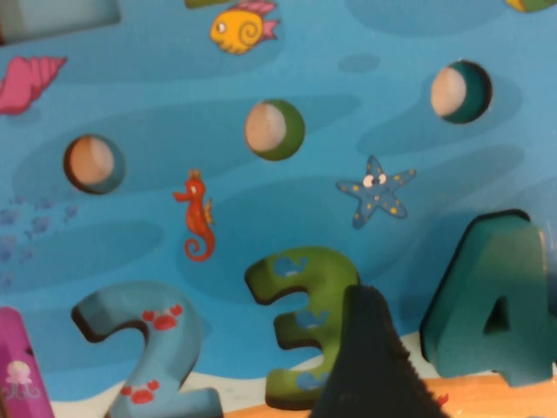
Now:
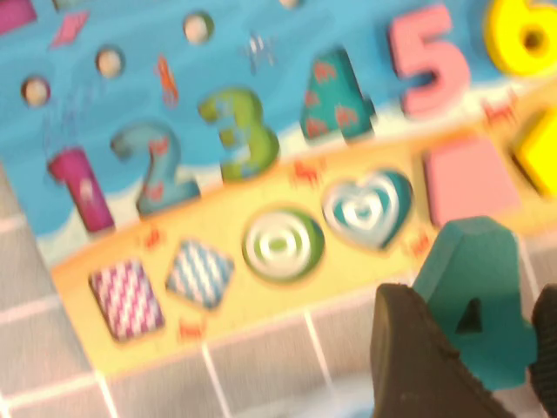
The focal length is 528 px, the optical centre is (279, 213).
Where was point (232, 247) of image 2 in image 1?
out of view
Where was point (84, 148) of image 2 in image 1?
[21, 311]
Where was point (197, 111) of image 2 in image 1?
[244, 277]
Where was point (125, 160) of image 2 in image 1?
[97, 341]
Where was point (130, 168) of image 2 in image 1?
[103, 355]
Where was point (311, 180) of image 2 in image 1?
out of view
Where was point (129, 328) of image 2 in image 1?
out of view
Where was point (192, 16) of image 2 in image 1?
[265, 105]
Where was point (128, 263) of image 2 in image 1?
out of view
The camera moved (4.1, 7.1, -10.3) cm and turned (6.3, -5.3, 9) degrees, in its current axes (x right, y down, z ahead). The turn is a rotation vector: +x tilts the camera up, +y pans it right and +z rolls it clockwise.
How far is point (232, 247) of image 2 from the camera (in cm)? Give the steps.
Same point in image 1: out of view, so can't triangulate
Estimated depth ~ 22.7 cm
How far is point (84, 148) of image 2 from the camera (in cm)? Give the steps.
Same point in image 1: (21, 311)
Lens distortion: small
Without the rotation = (21, 311) rotated by (-6.3, 5.3, -9) degrees = (95, 403)
Parallax in y = 403 - 148 = 255 px
Pixels from centre = 403 - 213 = 190 px
Depth = (focal length * move down - pixels from centre * move ahead) / parallax = (528 * 7.1 - 190 * (-10.3)) / 255 = (3748.8 - (-1957)) / 255 = 5705.8 / 255 = 22.4 cm
